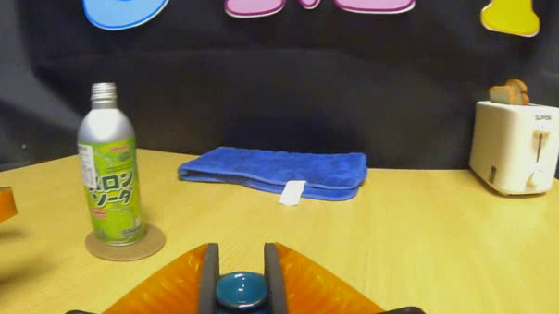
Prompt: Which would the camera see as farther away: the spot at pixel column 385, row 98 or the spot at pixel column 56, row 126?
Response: the spot at pixel column 56, row 126

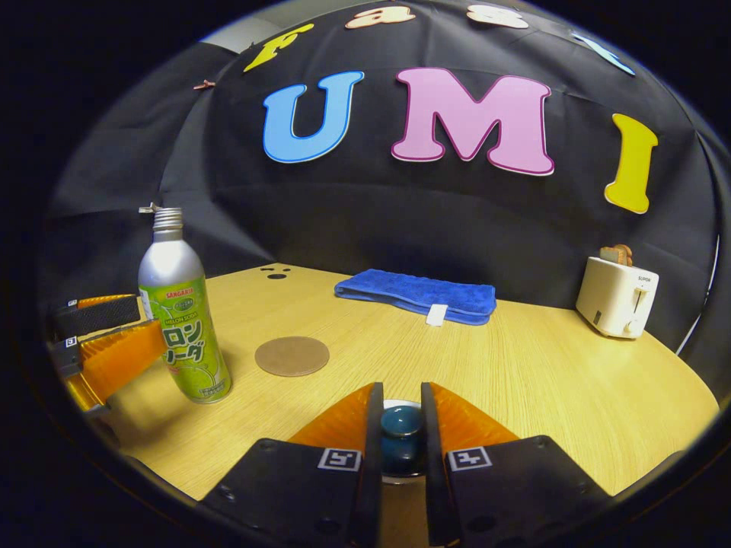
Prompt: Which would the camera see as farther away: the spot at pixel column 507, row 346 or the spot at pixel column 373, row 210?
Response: the spot at pixel column 373, row 210

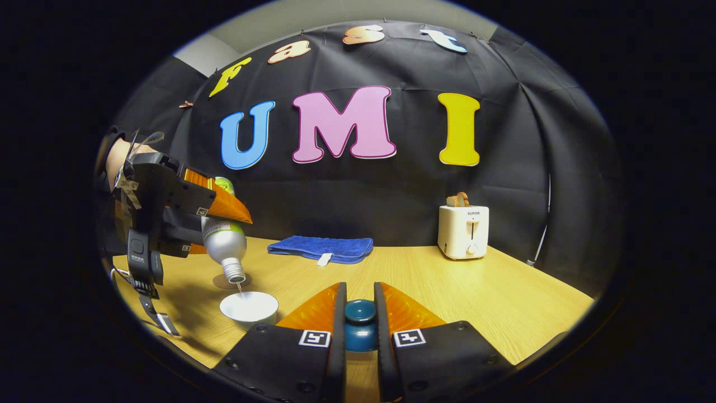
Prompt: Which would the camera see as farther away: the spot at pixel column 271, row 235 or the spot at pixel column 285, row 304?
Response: the spot at pixel column 271, row 235

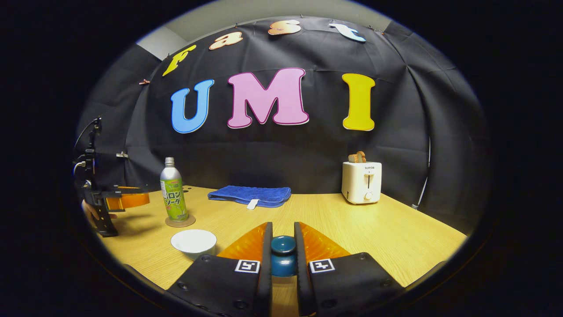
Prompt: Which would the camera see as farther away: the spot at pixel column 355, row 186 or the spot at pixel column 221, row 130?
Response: the spot at pixel column 221, row 130

